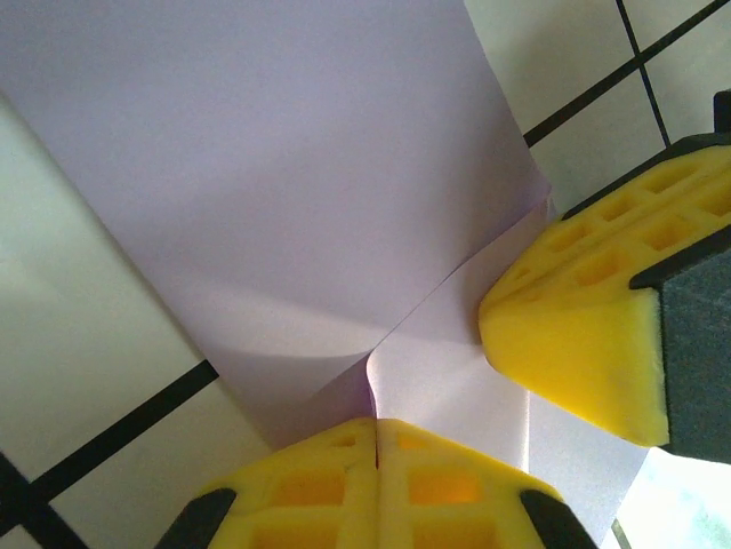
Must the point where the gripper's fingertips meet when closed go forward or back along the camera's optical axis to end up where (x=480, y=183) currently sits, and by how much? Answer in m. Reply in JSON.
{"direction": "forward", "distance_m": 0.020}

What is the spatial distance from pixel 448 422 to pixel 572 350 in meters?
0.03

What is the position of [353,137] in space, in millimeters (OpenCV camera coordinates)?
(-2, -29, 95)

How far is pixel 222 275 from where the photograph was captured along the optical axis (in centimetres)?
8.1

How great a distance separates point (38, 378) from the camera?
0.219ft

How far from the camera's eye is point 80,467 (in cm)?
6.9

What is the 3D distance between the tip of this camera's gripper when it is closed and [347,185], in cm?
5.3

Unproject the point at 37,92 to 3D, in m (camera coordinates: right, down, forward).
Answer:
(-0.049, -0.028, 0.068)

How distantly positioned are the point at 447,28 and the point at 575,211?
57 millimetres

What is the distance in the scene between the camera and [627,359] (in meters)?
0.08

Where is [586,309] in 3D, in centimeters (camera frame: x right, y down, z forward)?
(4.1, 0.6, 8.2)

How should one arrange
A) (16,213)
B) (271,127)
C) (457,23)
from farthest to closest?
(457,23) → (271,127) → (16,213)

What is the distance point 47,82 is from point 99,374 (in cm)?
4.6

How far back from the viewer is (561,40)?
132 mm

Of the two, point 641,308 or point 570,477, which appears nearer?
point 641,308

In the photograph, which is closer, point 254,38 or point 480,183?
point 254,38

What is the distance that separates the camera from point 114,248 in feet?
0.24

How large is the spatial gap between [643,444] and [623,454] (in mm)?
68

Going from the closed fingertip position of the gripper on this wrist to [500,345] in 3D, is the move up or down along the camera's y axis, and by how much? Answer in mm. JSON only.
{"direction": "up", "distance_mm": 18}

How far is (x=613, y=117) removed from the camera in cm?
14.5

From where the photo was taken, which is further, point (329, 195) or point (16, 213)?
point (329, 195)

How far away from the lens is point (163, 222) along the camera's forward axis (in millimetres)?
76

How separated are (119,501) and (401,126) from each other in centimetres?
9.0

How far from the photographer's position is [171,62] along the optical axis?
0.254ft

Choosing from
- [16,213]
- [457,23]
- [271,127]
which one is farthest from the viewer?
[457,23]

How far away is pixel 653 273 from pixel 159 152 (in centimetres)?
8.6

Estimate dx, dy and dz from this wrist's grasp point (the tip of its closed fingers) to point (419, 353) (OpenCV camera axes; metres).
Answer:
(0.011, -0.017, 0.009)
